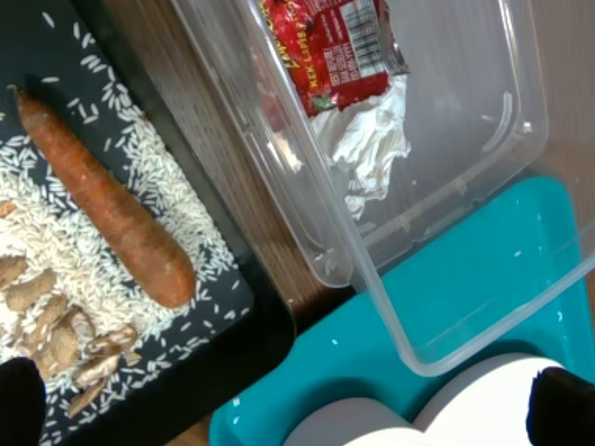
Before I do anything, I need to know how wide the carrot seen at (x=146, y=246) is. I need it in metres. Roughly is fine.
Approximately 0.02 m
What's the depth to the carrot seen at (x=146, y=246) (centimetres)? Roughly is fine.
Approximately 24 cm
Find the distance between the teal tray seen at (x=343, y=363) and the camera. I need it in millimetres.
Approximately 355 mm
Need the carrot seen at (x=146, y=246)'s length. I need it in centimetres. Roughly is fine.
Approximately 13 cm
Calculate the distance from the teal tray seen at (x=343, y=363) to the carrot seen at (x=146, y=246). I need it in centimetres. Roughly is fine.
Approximately 18 cm
